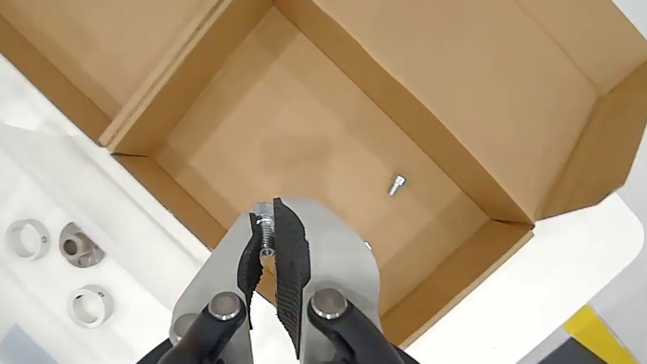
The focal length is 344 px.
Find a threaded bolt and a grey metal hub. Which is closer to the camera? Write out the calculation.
Threaded bolt: pixel (264, 231), depth ≈ 12.6 cm
Grey metal hub: pixel (78, 245), depth ≈ 37.6 cm
Comparison: 12.6 < 37.6
Answer: threaded bolt
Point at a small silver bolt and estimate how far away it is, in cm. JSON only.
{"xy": [396, 185], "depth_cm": 33.5}
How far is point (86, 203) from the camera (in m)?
0.390
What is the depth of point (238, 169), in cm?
36.2
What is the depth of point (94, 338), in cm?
41.8
